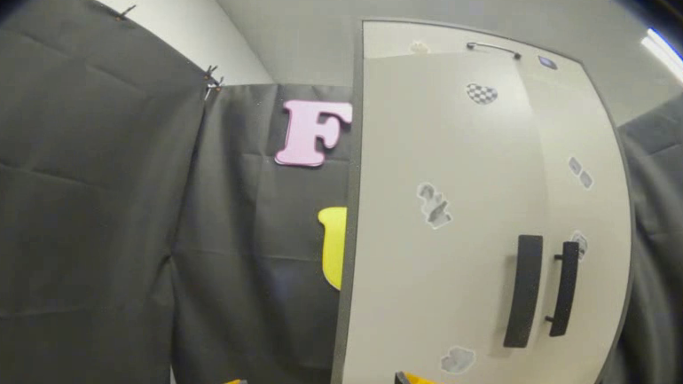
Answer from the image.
Q1. camera to the cabinet at (455, 270) distance pls
Measure in mm. Tell me briefly.
A1. Close to 319 millimeters.

Q2. the depth at the point at (308, 133) (mm)? Tell me briefly.
A2. Estimated at 1078 millimeters.

Q3. What is the depth value of the point at (381, 107) (mm)? Tell me briefly.
A3. Estimated at 398 millimeters.

Q4. distance from camera to the point at (239, 138) (mm)? Tell me briefly.
A4. About 1029 millimeters.

Q5. For the log: distance between the point at (308, 133) and the cabinet at (455, 270) (mm)? Tell me briefly.
A5. Estimated: 884 millimeters.

Q6. Less than 300 millimeters between the lens and the point at (325, 379)? Answer yes or no.
A6. No.

Q7. The point at (420, 332) and the point at (221, 105): which one is nearer to the camera? Tell me briefly.
A7. The point at (420, 332) is closer.

Q8. Give me the range from the camera to the point at (188, 114). Measure in mm. Tell me briefly.
A8. Roughly 968 millimeters from the viewpoint.

